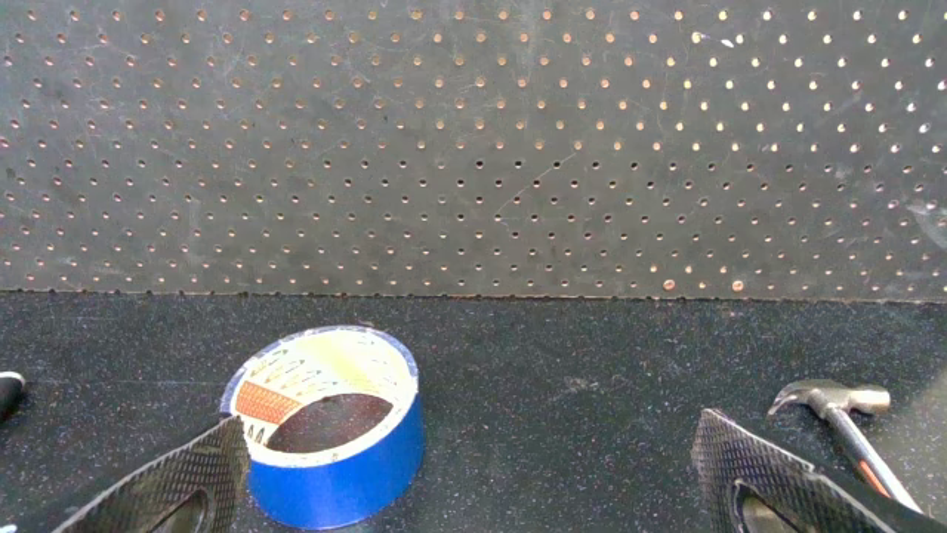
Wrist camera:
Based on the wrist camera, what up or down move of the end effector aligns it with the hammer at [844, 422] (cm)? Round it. 12 down
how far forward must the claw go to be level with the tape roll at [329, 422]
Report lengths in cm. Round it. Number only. 13
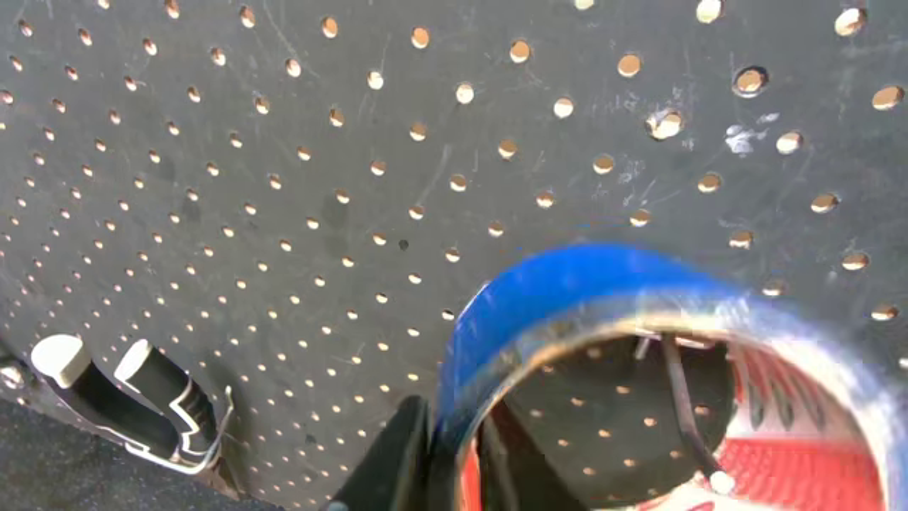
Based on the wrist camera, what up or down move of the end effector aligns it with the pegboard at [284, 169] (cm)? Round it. 2 up
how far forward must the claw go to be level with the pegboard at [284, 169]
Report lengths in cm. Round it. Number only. 9
